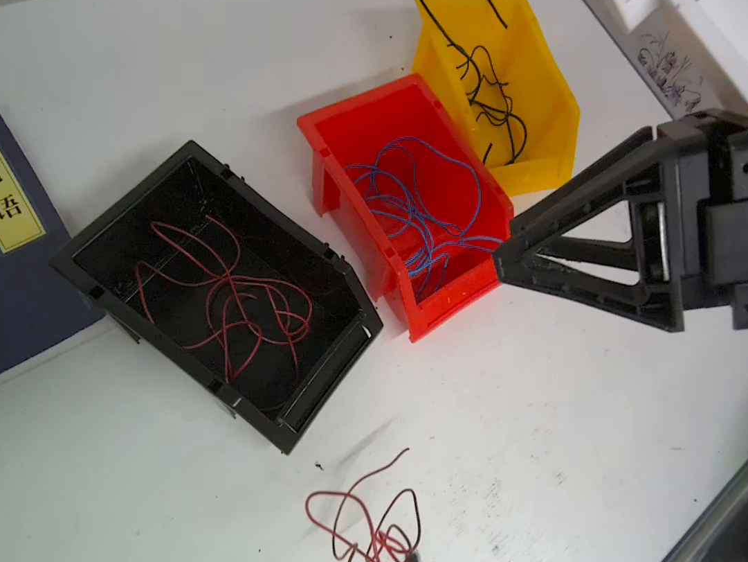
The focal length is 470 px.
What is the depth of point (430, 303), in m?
0.379
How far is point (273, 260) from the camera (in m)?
0.382
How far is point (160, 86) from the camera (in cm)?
41.9
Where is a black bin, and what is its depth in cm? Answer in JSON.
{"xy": [288, 364], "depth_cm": 37.7}
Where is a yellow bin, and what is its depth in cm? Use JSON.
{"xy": [546, 107], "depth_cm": 46.8}
